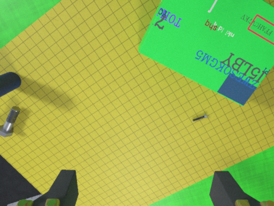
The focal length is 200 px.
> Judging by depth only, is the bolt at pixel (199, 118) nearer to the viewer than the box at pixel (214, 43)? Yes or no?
no
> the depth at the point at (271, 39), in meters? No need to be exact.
0.18
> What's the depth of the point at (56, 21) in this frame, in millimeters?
219
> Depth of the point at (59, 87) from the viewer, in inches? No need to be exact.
10
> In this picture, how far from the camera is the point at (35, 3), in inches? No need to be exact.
8
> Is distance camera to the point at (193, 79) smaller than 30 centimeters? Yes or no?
yes
